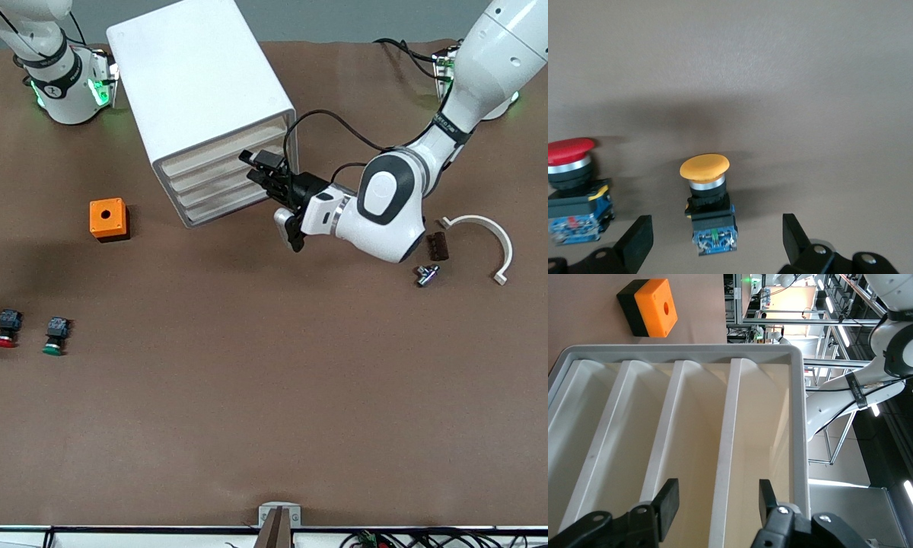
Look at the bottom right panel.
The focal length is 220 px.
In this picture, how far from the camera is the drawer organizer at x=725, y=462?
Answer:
Approximately 7.8 inches.
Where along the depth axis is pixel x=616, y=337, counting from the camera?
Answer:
Approximately 14.4 inches.
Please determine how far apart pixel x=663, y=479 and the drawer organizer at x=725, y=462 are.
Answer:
Approximately 2.5 inches.
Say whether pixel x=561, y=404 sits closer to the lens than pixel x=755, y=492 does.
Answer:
Nope.
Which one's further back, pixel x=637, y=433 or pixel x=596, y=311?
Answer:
Pixel x=596, y=311.
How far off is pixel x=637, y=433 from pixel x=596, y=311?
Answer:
Approximately 7.9 inches.
